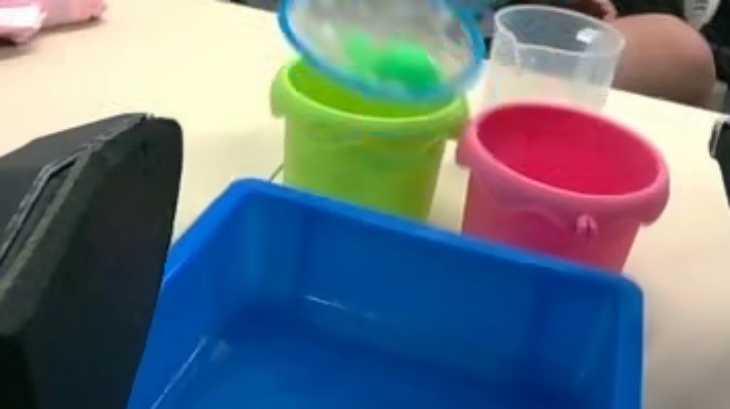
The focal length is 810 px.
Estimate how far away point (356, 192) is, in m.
0.465
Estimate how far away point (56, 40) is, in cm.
73.9
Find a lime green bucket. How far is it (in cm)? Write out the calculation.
Pixel: (367, 151)
Edges: (287, 125), (441, 159)
Apparent size = √((441 − 287)² + (159 − 125)²) = 158 px
Actual size ≈ 9.2 cm
Depth = focal length × actual size / apparent size = 810 × 9.2 / 158 = 47.2 cm
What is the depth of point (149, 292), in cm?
9.0
